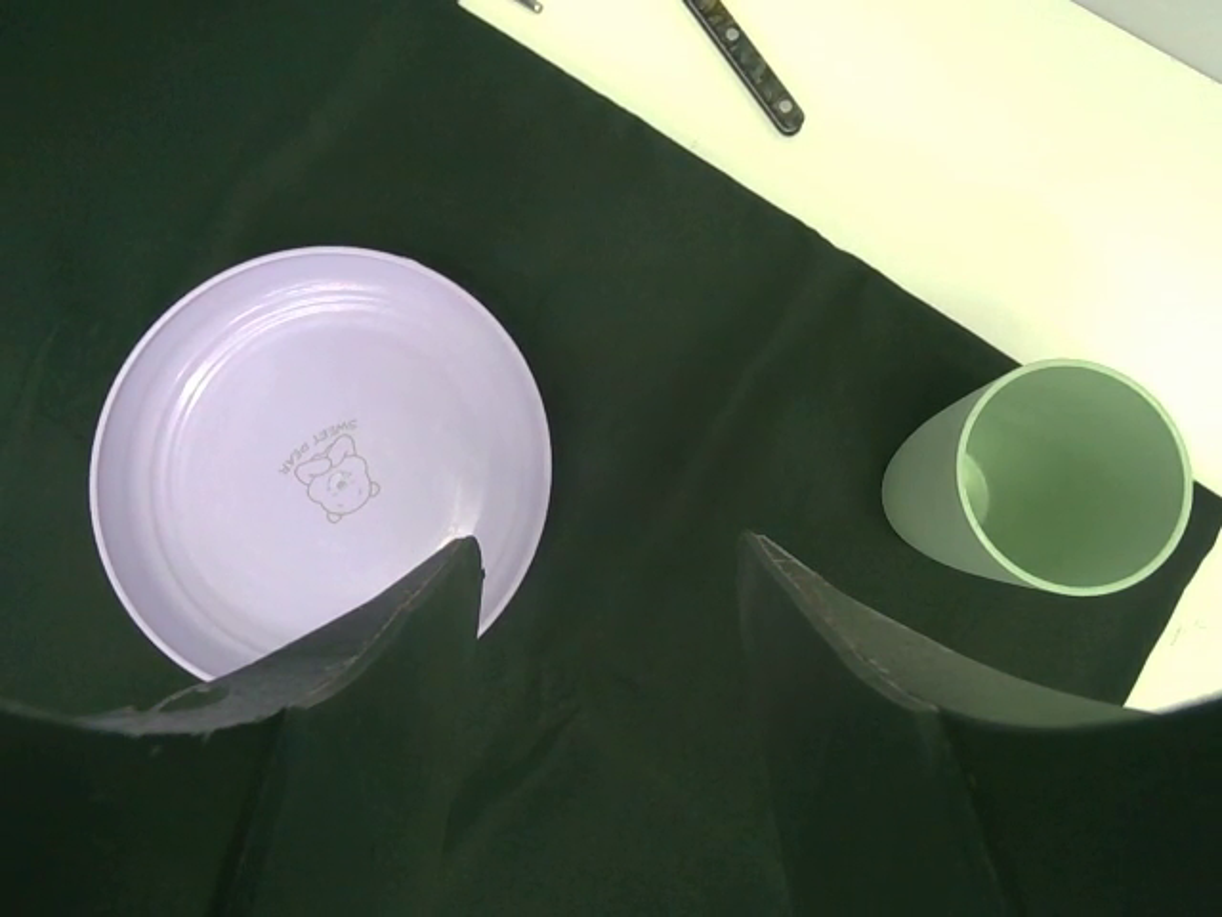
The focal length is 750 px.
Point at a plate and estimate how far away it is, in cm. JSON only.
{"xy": [329, 415], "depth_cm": 34.1}
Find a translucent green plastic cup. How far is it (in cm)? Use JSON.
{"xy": [1051, 482], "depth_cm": 30.6}
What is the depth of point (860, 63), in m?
0.37
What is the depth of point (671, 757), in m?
0.33
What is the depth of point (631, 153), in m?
0.36
